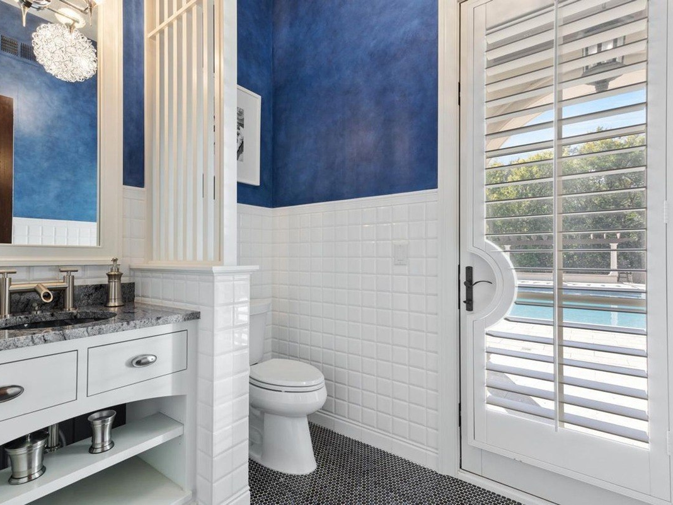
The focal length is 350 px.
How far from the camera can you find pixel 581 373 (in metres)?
1.46

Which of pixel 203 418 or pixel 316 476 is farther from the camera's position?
pixel 316 476

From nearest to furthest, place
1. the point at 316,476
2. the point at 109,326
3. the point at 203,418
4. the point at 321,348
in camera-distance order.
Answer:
1. the point at 109,326
2. the point at 203,418
3. the point at 316,476
4. the point at 321,348

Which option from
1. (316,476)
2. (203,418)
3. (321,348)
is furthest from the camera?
(321,348)

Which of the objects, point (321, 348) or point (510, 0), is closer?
point (510, 0)

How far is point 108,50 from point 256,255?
1.38 m

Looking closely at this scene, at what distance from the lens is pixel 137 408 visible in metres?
1.67

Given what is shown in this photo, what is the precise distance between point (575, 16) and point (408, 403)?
1940mm

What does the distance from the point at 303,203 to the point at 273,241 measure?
1.23 feet

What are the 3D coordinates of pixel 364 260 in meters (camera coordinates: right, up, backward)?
(0.16, -0.05, -2.11)

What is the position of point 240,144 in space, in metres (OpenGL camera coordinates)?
(-0.65, 0.73, -2.36)

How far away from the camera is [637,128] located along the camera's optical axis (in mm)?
1386

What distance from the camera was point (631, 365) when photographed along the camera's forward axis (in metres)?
1.39

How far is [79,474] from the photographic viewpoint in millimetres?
1160

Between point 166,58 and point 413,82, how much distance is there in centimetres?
128

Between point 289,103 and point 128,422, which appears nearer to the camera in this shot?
point 128,422

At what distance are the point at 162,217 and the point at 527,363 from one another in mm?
1852

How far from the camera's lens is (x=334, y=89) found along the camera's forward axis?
89.9 inches

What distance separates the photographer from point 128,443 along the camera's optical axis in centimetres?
131

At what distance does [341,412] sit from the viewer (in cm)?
219

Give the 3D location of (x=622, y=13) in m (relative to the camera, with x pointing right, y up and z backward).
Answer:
(1.10, 0.92, -1.40)

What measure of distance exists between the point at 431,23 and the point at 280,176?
1.32 m

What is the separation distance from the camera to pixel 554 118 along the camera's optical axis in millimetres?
1537
